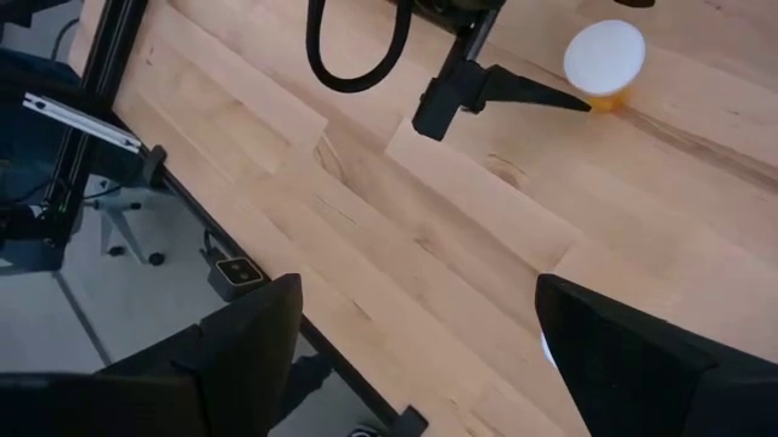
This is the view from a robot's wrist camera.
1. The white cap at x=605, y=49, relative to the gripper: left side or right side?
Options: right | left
right
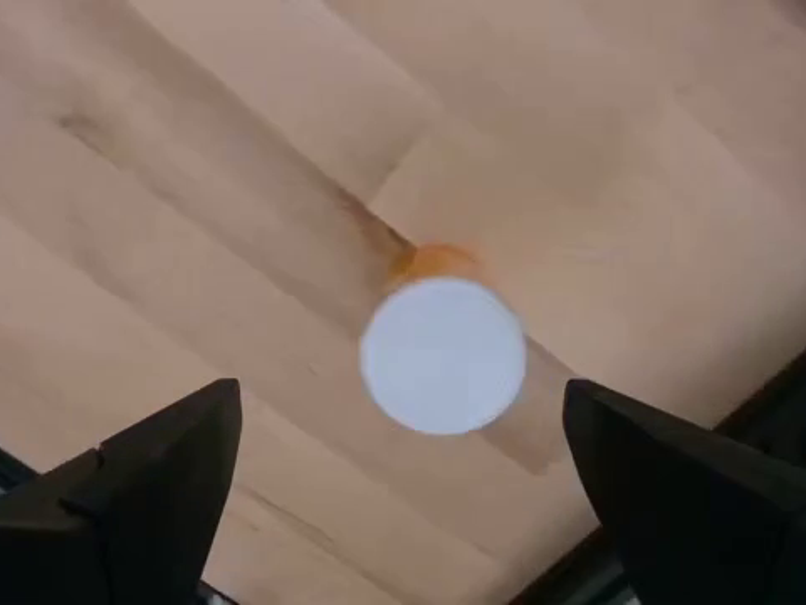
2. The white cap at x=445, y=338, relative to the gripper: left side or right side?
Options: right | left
right
